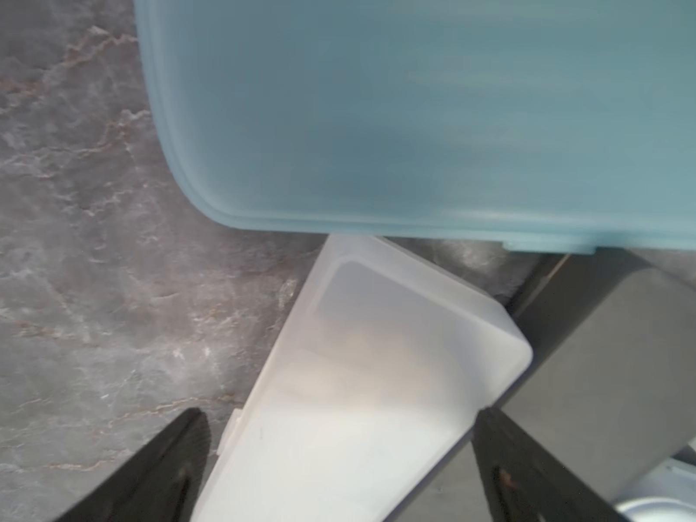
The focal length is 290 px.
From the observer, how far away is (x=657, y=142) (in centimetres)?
8.5

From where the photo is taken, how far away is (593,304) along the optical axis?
91mm

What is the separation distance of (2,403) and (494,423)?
0.205 meters

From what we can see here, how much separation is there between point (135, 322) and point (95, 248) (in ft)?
0.098

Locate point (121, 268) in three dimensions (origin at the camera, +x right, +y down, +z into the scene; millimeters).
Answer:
(-82, 2, 103)

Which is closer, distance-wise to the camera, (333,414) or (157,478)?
(157,478)

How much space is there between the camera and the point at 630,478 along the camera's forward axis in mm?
119

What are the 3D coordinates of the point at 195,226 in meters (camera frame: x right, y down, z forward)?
(-0.052, -0.011, 0.098)

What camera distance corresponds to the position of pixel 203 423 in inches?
3.77

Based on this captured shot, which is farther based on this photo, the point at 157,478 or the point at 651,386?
the point at 651,386

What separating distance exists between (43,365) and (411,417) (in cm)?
15.2

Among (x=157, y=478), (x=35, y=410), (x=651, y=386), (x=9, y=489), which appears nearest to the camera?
(x=157, y=478)

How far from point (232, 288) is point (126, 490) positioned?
59mm

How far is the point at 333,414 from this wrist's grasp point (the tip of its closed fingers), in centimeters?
0.9

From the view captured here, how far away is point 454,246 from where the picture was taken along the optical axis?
105 millimetres

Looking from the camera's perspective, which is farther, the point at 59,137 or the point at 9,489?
the point at 9,489

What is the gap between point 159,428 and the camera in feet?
0.441

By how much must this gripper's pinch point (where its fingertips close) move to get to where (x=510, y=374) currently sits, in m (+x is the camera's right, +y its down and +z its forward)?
(0.057, -0.014, 0.004)

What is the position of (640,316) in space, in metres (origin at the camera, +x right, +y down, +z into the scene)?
(0.087, 0.015, 0.091)

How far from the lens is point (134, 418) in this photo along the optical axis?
0.131 meters

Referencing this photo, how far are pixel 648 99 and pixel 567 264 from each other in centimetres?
4.6

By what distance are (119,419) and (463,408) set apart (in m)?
0.149

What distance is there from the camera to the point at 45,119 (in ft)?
0.275

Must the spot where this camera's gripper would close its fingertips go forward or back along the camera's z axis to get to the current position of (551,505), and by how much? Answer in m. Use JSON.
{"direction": "back", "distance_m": 0.025}

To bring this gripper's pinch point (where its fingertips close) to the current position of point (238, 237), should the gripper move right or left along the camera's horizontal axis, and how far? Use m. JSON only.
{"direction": "left", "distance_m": 0.034}

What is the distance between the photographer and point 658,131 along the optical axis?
3.30 inches

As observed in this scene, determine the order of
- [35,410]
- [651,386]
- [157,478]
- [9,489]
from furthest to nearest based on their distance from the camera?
1. [9,489]
2. [35,410]
3. [651,386]
4. [157,478]
